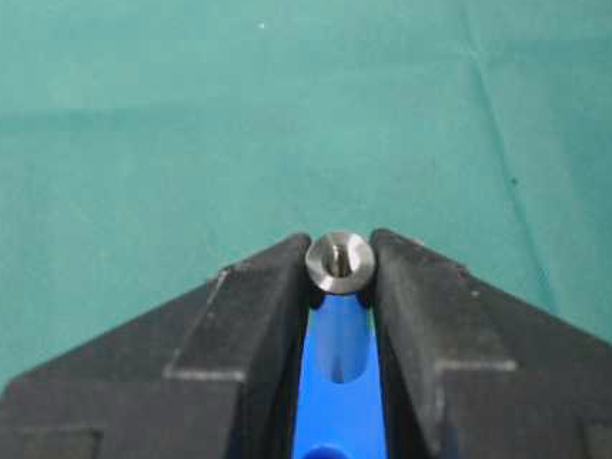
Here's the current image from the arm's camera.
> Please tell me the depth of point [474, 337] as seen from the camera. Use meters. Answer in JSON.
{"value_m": 0.10}
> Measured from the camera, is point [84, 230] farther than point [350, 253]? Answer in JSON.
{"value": true}
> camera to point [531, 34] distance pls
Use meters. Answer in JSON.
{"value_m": 0.31}
